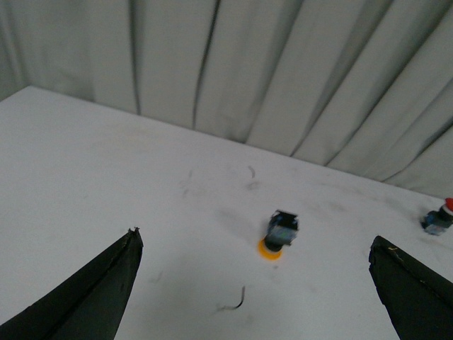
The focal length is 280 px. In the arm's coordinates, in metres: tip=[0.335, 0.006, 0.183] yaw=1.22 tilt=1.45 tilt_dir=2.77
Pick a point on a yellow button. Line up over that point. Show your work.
Yellow button: pixel (279, 235)
Spot straight below the gripper: below the image
Gap right in the image ≈ 0.115 m
Gap up in the image ≈ 0.192 m
Image right, in the arm's axes = (cos(yaw), sin(yaw)) = (cos(1.22), sin(1.22)) = (0.344, 0.939)
Image up, in the arm's axes = (-sin(yaw), cos(yaw)) = (-0.939, 0.344)
Move = gap right * image right + gap up * image up = 0.115 * (0.344, 0.939) + 0.192 * (-0.939, 0.344) = (-0.141, 0.174) m
New position = tip + move = (0.335, 0.006) + (-0.141, 0.174) = (0.194, 0.180) m
Distance to move = sqrt((-0.141)^2 + 0.174^2) = 0.224 m
Lined up before moving (within 0.02 m)? 0.224 >= 0.02, so no
